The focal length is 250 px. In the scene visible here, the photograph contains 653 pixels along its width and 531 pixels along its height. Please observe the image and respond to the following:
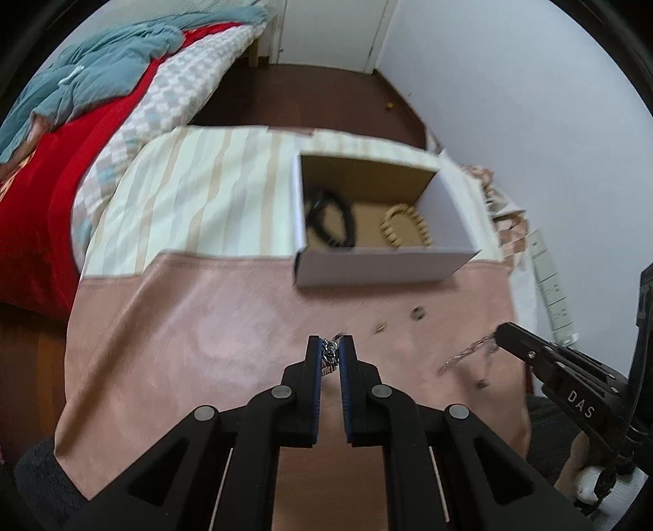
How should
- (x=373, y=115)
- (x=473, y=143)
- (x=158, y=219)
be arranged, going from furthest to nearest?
(x=373, y=115)
(x=473, y=143)
(x=158, y=219)

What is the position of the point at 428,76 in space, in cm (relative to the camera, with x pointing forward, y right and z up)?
(107.8, 61.0, 122.4)

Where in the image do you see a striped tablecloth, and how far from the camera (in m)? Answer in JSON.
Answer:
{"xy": [196, 196], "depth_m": 0.261}

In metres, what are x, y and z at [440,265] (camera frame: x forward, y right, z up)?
(0.239, 0.114, 0.011)

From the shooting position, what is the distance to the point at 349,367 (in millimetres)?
94

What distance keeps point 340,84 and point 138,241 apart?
1900mm

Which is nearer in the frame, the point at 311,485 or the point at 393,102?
the point at 311,485

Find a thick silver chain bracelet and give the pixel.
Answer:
[329, 355]

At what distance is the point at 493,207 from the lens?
68.9 cm

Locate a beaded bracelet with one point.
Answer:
(404, 225)

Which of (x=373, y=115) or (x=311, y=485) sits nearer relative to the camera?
(x=311, y=485)

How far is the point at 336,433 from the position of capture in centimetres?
19.0

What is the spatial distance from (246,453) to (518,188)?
106.6cm

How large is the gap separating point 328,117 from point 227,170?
3.865 feet

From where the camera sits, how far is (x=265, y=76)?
1.365 meters

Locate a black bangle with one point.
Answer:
(331, 219)

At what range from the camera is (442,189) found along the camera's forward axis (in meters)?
0.264

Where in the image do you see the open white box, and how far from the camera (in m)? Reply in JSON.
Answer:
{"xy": [380, 268], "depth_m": 0.226}

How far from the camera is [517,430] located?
21.2cm

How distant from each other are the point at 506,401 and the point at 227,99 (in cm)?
173.1

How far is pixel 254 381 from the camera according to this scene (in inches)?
7.79

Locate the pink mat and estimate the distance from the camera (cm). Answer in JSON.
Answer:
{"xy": [204, 327], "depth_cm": 20.7}

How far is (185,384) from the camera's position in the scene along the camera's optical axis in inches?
7.12
